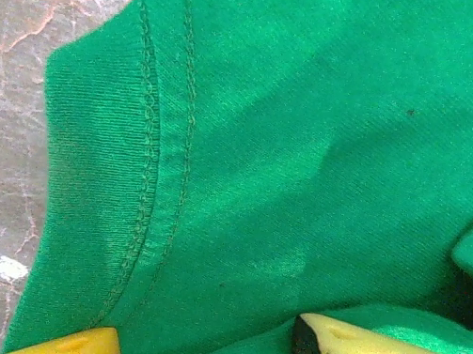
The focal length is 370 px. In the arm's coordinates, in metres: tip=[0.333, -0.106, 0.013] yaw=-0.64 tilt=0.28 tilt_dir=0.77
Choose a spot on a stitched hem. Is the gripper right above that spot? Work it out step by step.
Stitched hem: at (150, 161)
Spot straight below the gripper: (205, 335)
Gap right in the image ≈ -0.012 m
Gap up in the image ≈ 0.045 m
Image right, in the arm's axes = (cos(yaw), sin(yaw)) = (cos(-0.64), sin(-0.64)) = (0.802, -0.597)
Image up, in the arm's axes = (-sin(yaw), cos(yaw)) = (0.597, 0.802)
Move = gap right × image right + gap up × image up = -0.012 × (0.802, -0.597) + 0.045 × (0.597, 0.802) = (0.017, 0.043) m
Goal = tip + move = (0.333, -0.106) + (0.017, 0.043) = (0.350, -0.063) m
Length of the move = √(0.017² + 0.043²) = 0.046 m
Lined up (within 0.02 m)? 0.046 ≥ 0.02, so no
